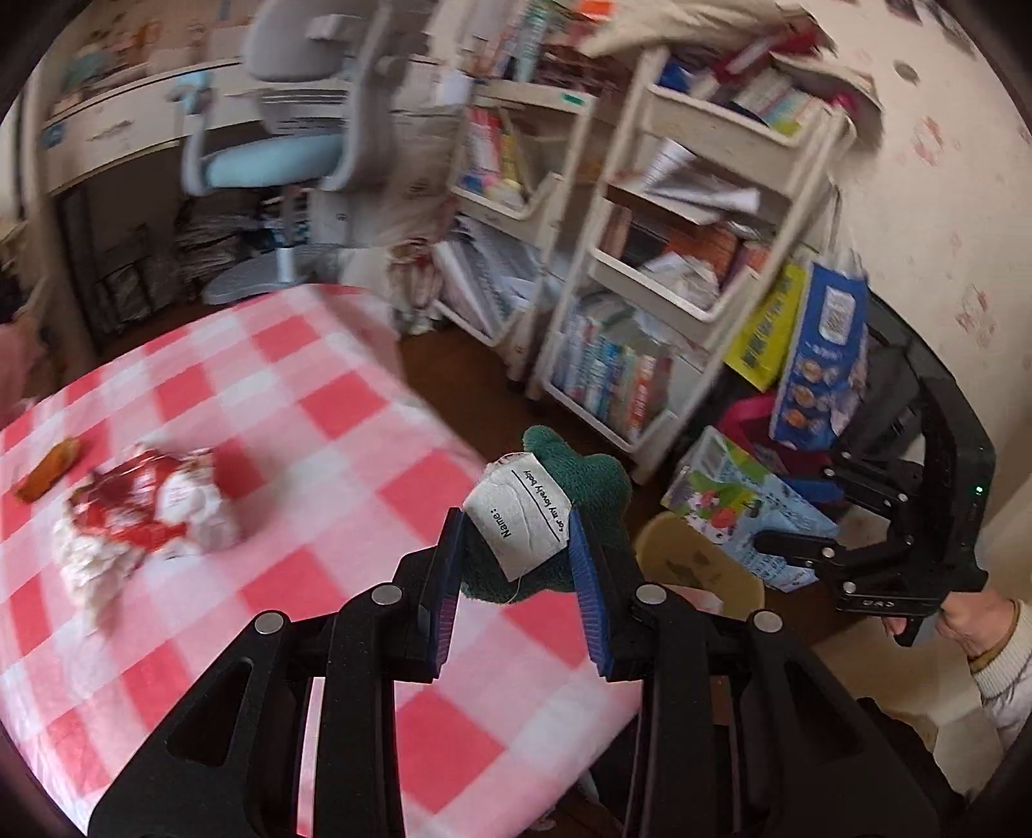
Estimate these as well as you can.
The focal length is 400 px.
Seen from the wrist camera, is moving the white name tag toward the pink bag seen at (x=755, y=413) a move to the right or to the left?
=> Right.
In terms of distance from the camera, is the pink bag seen at (x=755, y=413) closer or farther than the white name tag?
=> Farther.
Is a finger opening of 15 mm too small for the white name tag?
=> Yep.
